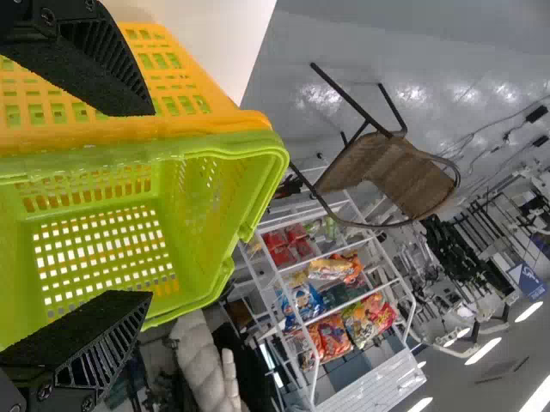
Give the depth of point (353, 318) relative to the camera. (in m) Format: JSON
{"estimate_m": 1.9}
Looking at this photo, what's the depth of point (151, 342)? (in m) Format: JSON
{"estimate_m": 3.4}
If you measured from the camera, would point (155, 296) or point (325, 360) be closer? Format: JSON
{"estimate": "point (155, 296)"}
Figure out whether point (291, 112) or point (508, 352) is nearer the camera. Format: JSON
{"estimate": "point (291, 112)"}
